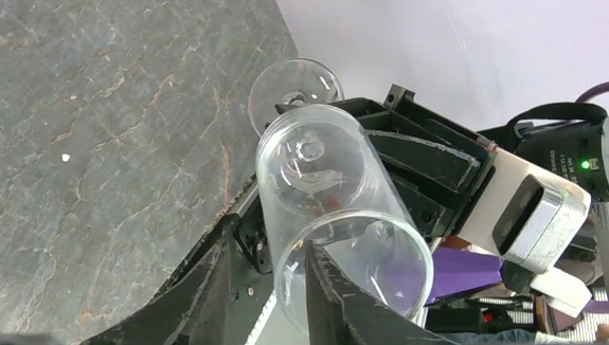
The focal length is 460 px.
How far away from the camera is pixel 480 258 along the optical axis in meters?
0.857

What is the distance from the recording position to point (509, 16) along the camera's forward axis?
691mm

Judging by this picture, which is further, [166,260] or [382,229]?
[166,260]

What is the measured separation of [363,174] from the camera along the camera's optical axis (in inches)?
6.93

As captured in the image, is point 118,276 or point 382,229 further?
point 118,276

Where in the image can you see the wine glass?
(319,176)

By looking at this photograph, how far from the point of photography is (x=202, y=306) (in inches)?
3.50

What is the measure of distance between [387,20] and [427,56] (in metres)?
0.087

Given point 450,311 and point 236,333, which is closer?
point 236,333

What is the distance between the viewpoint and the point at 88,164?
1.268 ft

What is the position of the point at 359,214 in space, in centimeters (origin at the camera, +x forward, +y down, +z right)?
(14.9, 1.4, 1.7)

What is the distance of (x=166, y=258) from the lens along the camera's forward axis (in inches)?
17.44

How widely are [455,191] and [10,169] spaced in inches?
12.31

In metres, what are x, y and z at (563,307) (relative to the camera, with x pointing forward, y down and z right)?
(0.251, 0.073, 0.139)

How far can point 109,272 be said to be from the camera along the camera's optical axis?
38.5cm

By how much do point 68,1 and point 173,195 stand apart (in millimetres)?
202

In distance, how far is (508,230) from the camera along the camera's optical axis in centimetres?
25.5

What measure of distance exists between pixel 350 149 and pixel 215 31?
43.7cm
